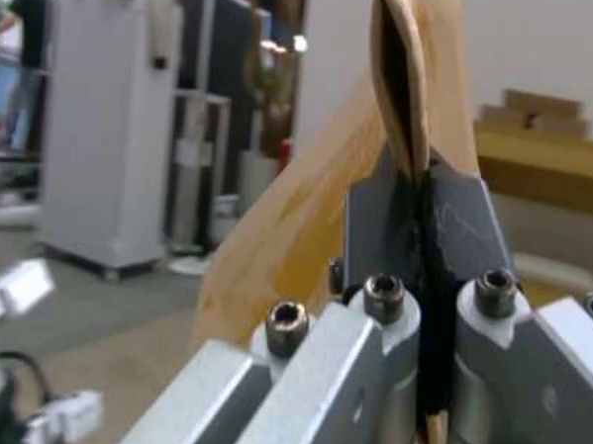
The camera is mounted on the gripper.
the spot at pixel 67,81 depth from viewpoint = 2.29m
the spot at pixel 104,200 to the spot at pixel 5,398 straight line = 1.86m
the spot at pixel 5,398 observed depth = 0.44m
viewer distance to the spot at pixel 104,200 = 2.20m
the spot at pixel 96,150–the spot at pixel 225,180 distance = 0.94m
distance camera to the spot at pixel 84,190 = 2.24m
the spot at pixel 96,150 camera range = 2.23m
